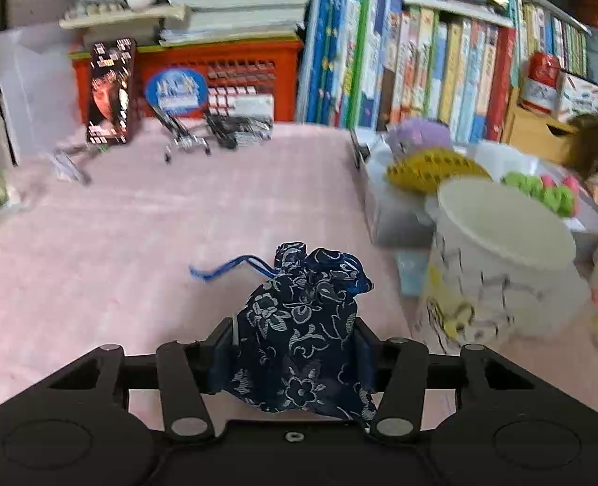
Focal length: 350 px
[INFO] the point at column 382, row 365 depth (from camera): 10 centimetres
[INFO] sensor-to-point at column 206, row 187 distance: 33 centimetres
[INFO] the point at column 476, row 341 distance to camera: 16 centimetres
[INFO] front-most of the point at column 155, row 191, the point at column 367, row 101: The point at column 155, row 191
